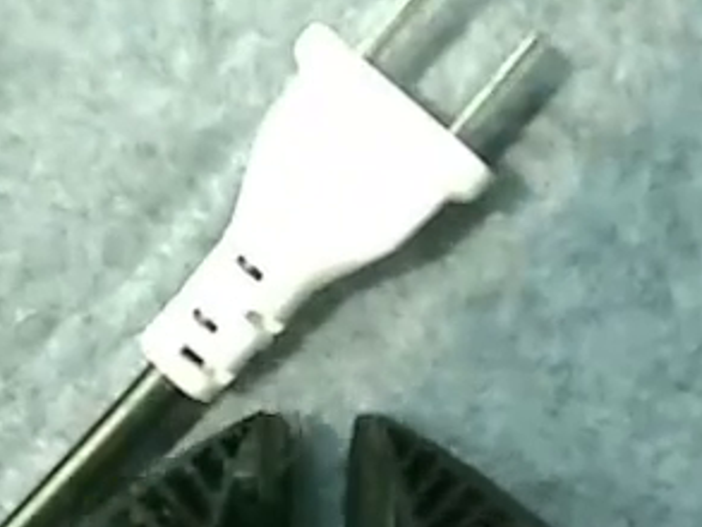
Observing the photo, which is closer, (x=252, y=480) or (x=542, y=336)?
(x=252, y=480)

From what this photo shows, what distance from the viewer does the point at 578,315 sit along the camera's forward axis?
0.139 metres

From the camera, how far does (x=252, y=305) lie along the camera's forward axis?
0.126 m

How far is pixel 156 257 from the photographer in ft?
0.417

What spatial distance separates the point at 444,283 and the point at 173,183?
1.43 inches

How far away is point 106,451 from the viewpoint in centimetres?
12.6

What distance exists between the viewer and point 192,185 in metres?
0.127

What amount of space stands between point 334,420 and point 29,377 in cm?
3.8

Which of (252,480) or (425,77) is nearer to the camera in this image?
(252,480)

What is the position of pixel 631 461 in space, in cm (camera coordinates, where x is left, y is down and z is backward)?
(-3.6, 2.6, -14.0)

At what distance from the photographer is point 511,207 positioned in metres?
0.137

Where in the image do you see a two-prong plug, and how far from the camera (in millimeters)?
(327, 207), 126 millimeters

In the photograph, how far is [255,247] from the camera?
12.6cm

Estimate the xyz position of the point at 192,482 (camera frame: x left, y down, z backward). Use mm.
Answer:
(16, 22, -110)

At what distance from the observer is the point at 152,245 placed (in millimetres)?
127

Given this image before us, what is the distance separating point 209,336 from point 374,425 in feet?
0.071
